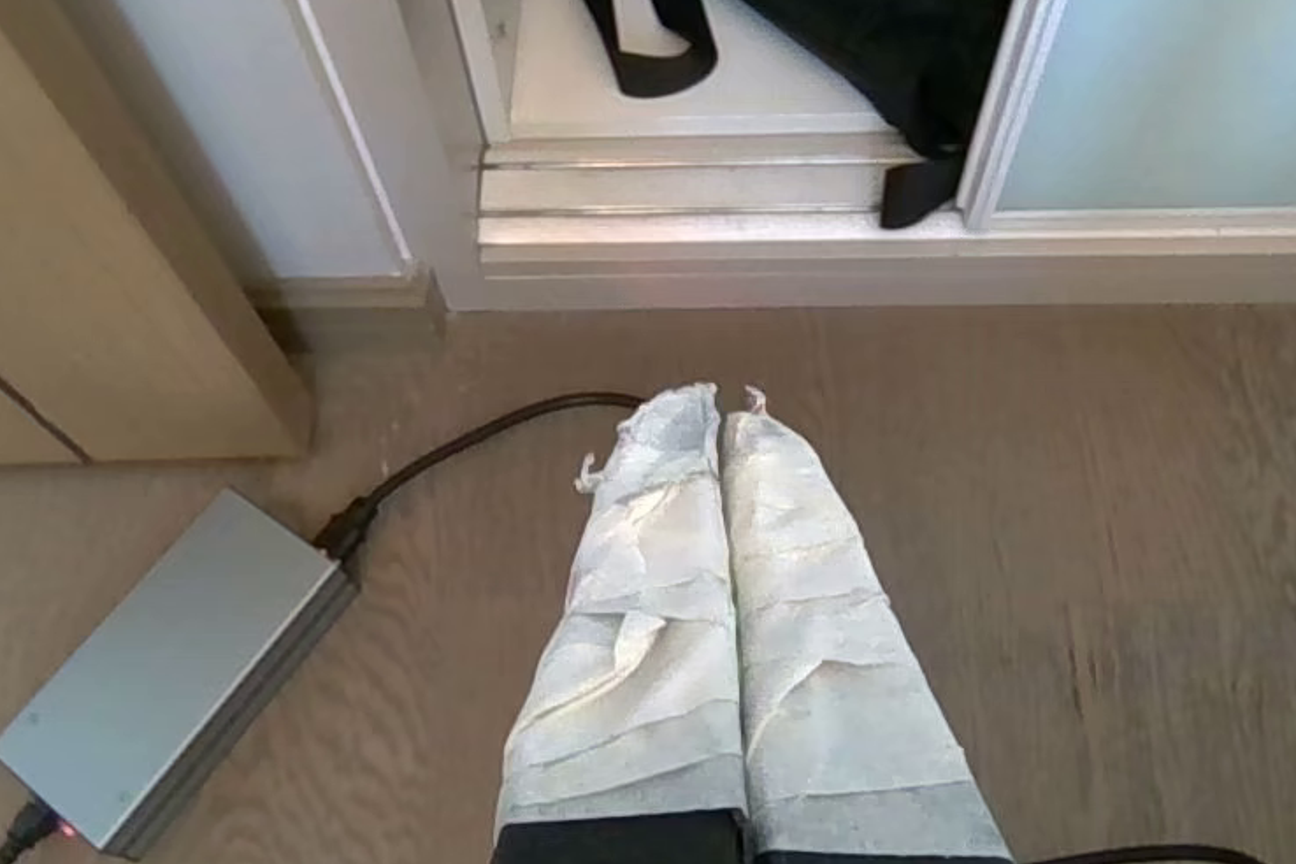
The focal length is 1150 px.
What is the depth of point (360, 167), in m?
0.702
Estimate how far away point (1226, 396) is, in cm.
79.7
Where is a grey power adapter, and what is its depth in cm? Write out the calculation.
Pixel: (116, 741)
Edges: (57, 811), (291, 531)
Span in the image = √((291 − 57)² + (811 − 531)²) = 365 px
Actual span ≈ 21.9 cm
Distance from the camera = focal length × actual span / span in the image = 1150 × 21.9 / 365 = 69.0 cm
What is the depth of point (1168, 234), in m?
0.777
